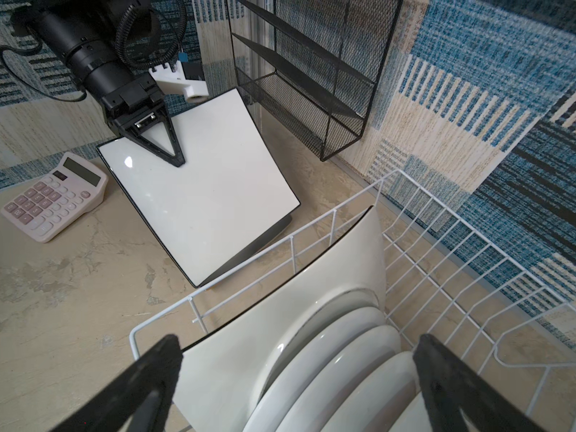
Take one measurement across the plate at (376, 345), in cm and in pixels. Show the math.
Real size ≈ 2.7 cm
Edges: (324, 368), (350, 394)
Apparent size = √((350 - 324)² + (394 - 368)²) = 37 px
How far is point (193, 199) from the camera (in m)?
0.37
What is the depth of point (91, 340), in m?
0.34
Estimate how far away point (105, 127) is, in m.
0.57
